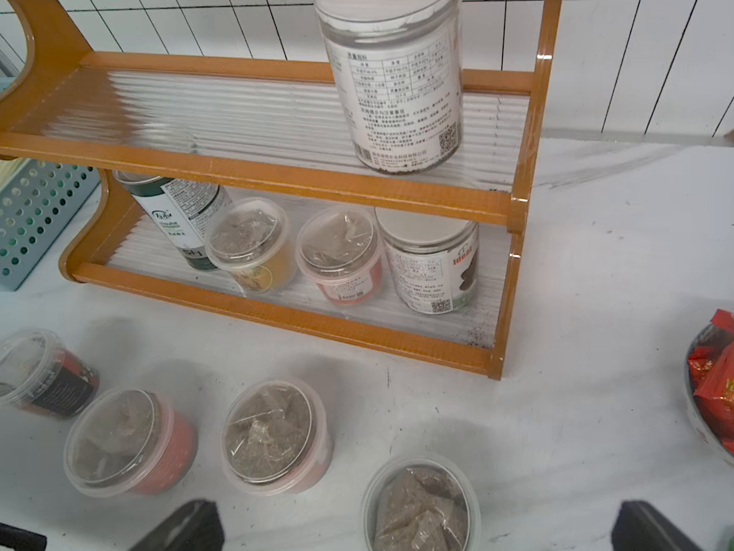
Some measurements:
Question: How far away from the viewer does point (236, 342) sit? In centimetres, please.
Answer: 43.8 cm

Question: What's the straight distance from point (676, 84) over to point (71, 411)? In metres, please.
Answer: 0.716 m

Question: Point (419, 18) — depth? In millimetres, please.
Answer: 215 mm

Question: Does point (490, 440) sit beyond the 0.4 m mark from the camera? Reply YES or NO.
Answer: NO

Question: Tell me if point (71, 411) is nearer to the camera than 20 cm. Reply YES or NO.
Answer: NO

